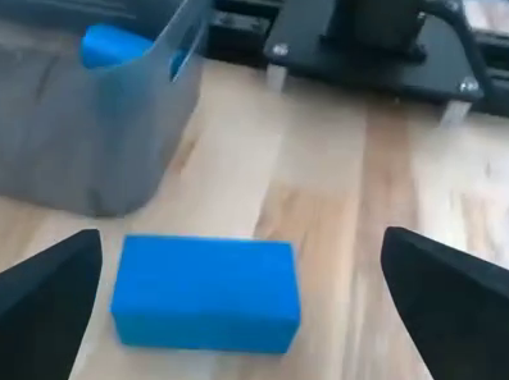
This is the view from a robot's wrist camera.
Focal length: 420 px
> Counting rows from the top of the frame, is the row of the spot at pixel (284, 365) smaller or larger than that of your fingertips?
larger
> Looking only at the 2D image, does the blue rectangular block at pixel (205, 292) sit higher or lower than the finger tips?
lower
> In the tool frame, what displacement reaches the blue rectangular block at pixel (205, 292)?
left by 1.0 cm, down by 2.7 cm, forward by 1.7 cm
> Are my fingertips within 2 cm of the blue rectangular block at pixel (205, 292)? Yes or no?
no
